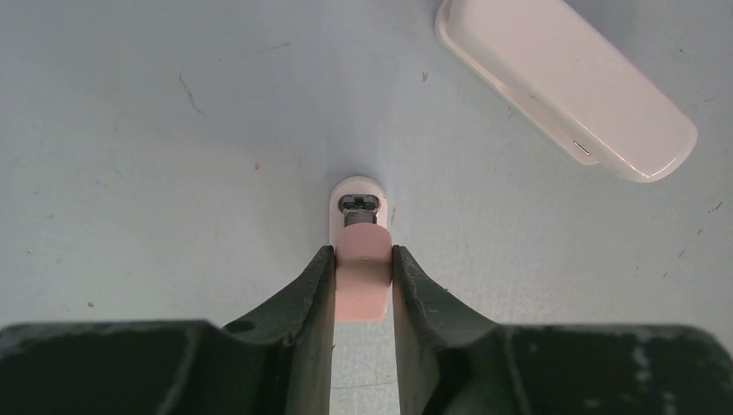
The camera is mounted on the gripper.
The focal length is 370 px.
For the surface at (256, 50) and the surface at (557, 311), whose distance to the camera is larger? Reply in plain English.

The surface at (557, 311), I'd say.

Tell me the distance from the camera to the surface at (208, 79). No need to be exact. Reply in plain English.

Around 16 centimeters.

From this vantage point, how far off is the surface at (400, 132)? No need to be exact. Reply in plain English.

Approximately 17 centimeters.

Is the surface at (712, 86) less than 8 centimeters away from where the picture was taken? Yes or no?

No.

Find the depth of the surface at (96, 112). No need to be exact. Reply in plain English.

Around 16 centimeters.

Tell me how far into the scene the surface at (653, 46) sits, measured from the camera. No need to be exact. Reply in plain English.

It's 17 centimeters away.

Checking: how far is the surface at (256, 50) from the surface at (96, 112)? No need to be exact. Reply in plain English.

Approximately 7 centimeters.

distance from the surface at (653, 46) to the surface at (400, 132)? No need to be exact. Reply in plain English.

It comes to 12 centimeters.

